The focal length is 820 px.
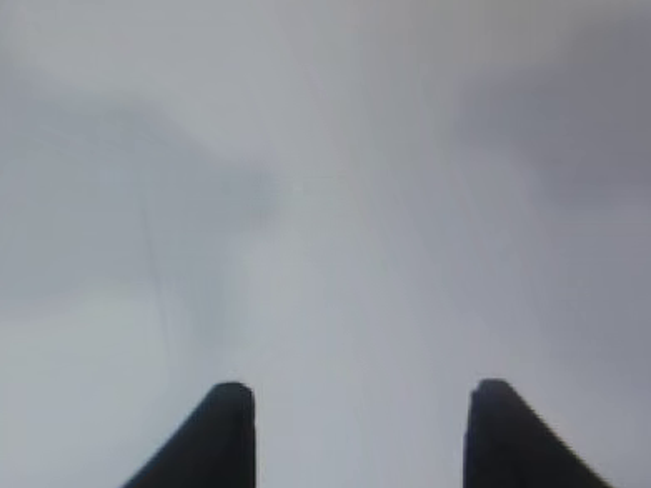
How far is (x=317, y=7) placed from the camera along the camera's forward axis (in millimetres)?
284

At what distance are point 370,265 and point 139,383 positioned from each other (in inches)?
3.45

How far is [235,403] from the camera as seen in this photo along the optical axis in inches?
4.35

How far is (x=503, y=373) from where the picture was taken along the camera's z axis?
286mm

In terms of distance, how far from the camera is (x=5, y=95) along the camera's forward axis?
278 mm

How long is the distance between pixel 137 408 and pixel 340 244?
3.46 inches

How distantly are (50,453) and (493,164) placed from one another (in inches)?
7.05

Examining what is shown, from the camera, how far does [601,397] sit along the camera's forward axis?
288 mm

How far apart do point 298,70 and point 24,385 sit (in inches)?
5.52

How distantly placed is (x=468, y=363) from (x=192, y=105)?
13.1cm

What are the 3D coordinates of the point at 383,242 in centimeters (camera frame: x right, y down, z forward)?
(2.0, -0.1, 28.4)

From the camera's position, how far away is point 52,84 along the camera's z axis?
27.8cm

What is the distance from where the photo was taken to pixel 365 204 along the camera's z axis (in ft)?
0.93

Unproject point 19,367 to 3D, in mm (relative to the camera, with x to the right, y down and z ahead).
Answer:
(-101, 41, 277)

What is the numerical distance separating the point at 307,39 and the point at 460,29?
54 mm

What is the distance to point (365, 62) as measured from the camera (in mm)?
284

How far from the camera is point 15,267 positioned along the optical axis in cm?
27.7

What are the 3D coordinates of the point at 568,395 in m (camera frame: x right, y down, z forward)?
(0.085, 0.053, 0.287)
